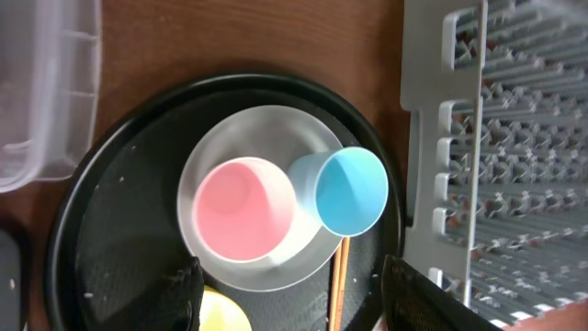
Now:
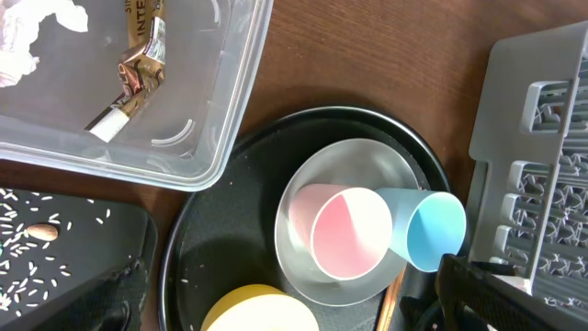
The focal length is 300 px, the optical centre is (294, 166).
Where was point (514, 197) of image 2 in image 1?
[448, 141]
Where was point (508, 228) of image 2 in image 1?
[447, 175]
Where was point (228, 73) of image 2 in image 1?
[87, 56]
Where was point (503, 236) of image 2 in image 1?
[443, 185]
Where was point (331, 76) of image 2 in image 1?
[221, 44]
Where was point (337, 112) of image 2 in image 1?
[233, 82]
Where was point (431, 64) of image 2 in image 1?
[339, 15]
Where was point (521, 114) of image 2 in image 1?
[440, 51]
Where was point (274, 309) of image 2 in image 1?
hidden
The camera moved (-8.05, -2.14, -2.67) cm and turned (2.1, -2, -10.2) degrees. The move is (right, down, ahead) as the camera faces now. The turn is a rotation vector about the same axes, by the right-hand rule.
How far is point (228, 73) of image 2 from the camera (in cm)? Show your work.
In image 1: (87, 56)
Lens distortion: small
Corrected for the turn = (87, 56) rotated by (-2.1, 2, 10.2) degrees = (126, 38)
Disparity in x = 126 - 228 = -102 px
Pixels from centre = 126 - 294 = -168 px
Depth = (focal length * move right - pixels from centre * move ahead) / disparity = (300 * (-8.05) - (-168) * (-2.67)) / (-102) = (-2415 - 448.56) / (-102) = -2863.56 / (-102) = 28.1 cm
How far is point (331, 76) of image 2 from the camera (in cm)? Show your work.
In image 1: (221, 44)
Lens distortion: small
Corrected for the turn = (221, 44) rotated by (-2.1, 2, 10.2) degrees = (254, 48)
Disparity in x = 254 - 331 = -77 px
Pixels from centre = 254 - 294 = -40 px
Depth = (focal length * move right - pixels from centre * move ahead) / disparity = (300 * (-8.05) - (-40) * (-2.67)) / (-77) = (-2415 - 106.8) / (-77) = -2521.8 / (-77) = 32.8 cm
